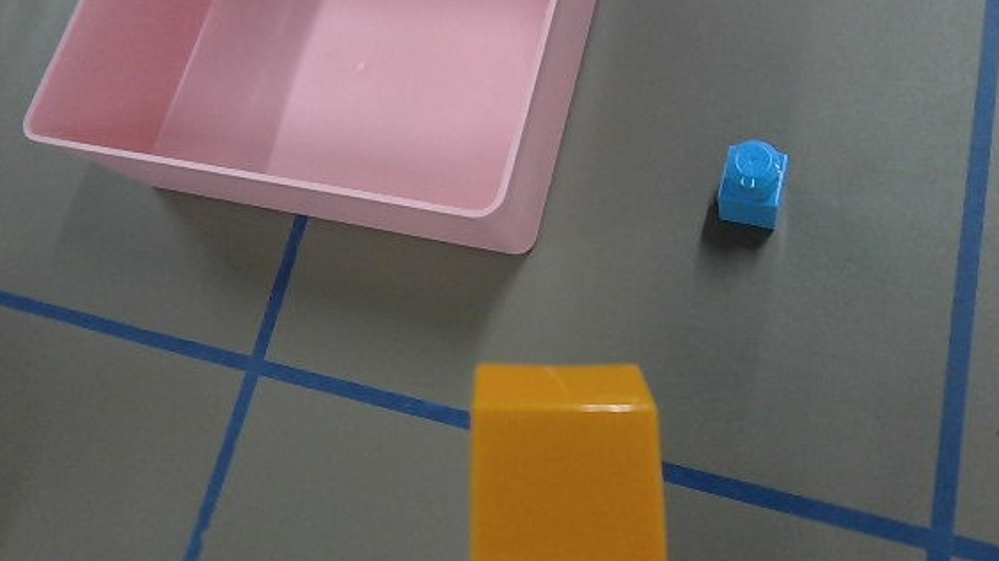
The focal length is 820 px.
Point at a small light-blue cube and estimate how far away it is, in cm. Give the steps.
Pixel: (749, 192)
Opposite edges: (723, 176), (780, 188)
Apparent span = sqrt((780 - 723)^2 + (188 - 176)^2) = 58 px
Real span ≈ 3.0 cm
Depth = focal length * real span / apparent span = 820 * 3.0 / 58 = 42.4 cm
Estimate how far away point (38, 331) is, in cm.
58.0
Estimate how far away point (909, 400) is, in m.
0.415
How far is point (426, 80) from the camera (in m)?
0.561
